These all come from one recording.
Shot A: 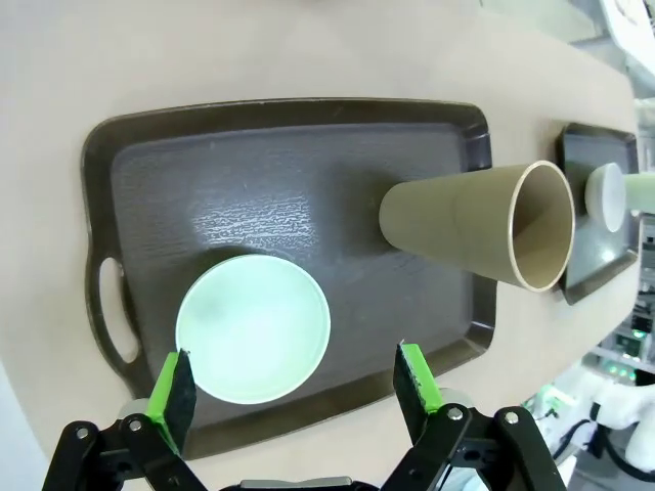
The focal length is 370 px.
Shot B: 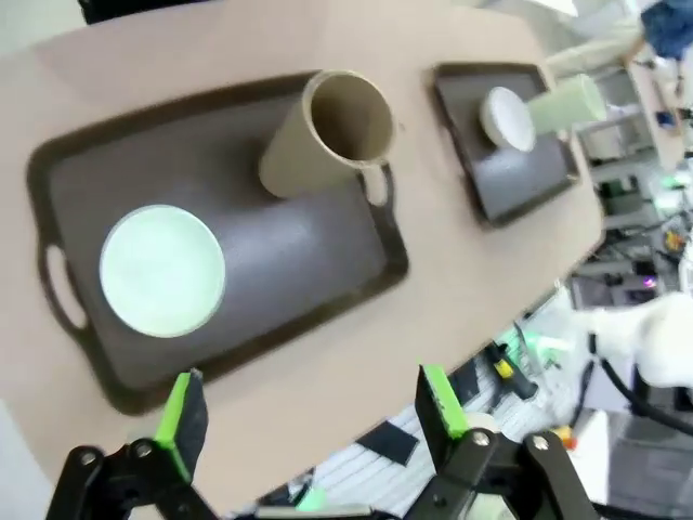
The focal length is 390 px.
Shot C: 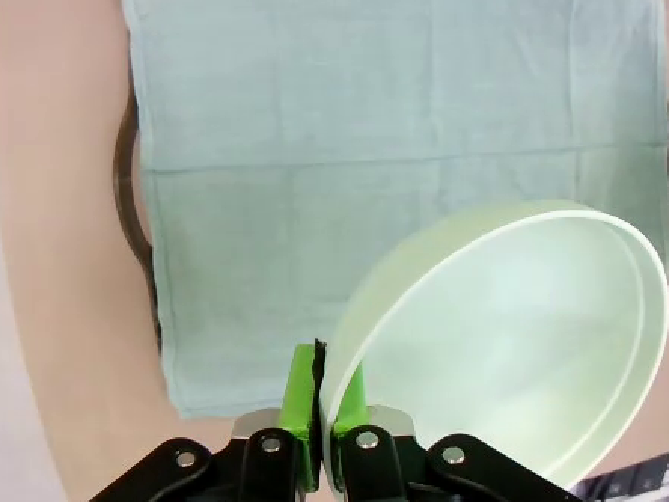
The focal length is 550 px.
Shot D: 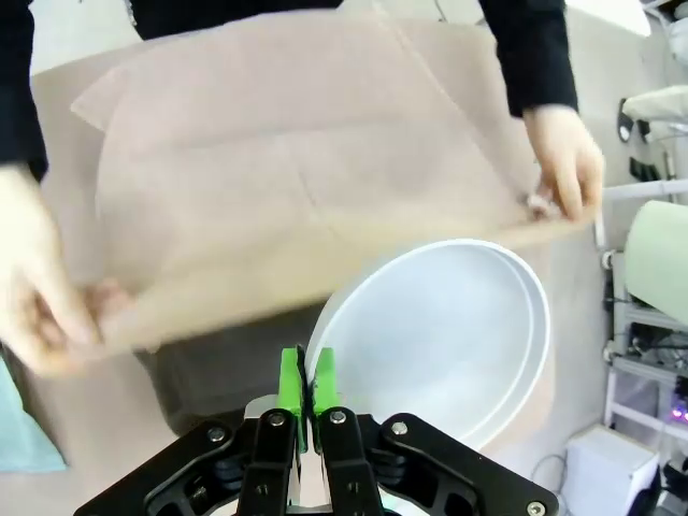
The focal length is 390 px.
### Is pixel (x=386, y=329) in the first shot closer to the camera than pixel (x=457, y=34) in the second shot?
Yep

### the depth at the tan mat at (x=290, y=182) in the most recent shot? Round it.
39 centimeters

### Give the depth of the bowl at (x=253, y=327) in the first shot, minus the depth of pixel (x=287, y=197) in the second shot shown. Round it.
-15 centimeters

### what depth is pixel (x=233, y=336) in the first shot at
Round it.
29 centimeters

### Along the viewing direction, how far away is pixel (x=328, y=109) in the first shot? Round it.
30 centimeters

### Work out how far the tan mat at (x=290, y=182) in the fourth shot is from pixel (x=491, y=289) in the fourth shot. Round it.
27 centimeters

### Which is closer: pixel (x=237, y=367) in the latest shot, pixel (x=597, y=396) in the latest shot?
Pixel (x=237, y=367) in the latest shot

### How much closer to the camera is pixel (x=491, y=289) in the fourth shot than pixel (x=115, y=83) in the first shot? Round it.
8 centimeters

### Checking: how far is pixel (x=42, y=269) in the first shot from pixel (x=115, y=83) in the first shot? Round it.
16 centimeters

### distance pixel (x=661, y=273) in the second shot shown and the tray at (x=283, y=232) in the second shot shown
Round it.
248 centimeters

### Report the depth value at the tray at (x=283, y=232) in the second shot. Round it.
45 centimeters

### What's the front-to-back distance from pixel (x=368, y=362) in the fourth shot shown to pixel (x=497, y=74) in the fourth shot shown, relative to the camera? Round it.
28 centimeters

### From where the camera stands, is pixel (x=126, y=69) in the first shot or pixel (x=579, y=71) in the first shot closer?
Pixel (x=126, y=69) in the first shot

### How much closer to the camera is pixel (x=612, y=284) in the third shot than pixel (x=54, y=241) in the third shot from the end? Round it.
16 centimeters

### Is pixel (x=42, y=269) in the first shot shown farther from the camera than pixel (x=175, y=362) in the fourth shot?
Nope

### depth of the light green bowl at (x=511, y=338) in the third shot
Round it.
18 centimeters

